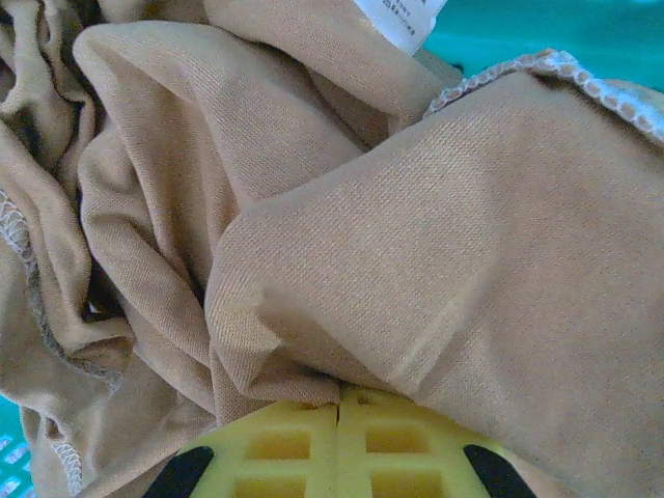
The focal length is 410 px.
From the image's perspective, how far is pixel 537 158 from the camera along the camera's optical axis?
61mm

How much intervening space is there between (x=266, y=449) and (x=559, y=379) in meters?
0.051

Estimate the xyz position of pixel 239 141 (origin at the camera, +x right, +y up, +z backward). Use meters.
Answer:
(-0.018, 0.021, -0.077)

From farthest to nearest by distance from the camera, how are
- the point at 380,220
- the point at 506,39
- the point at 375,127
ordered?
the point at 506,39 → the point at 375,127 → the point at 380,220

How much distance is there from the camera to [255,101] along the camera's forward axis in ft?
0.254

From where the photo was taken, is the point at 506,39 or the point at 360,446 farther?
the point at 506,39

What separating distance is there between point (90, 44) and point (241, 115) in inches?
1.51

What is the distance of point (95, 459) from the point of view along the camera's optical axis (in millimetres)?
126

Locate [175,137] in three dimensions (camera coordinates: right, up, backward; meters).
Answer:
(-0.036, 0.026, -0.092)

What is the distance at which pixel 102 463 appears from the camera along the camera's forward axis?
127 millimetres

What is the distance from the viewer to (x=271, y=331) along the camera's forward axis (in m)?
0.071

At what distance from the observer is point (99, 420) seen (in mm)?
125

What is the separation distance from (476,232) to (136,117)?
0.246 ft

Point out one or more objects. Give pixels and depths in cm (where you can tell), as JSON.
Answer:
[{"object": "cloth", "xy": [311, 228], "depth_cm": 6.2}, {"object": "teal basket", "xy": [540, 26], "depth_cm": 11.4}, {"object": "white label", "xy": [400, 15]}]

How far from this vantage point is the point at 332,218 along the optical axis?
0.062 meters

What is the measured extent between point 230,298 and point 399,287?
2.7cm

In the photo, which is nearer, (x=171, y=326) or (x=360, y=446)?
(x=360, y=446)

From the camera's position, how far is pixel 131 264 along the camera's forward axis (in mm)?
95
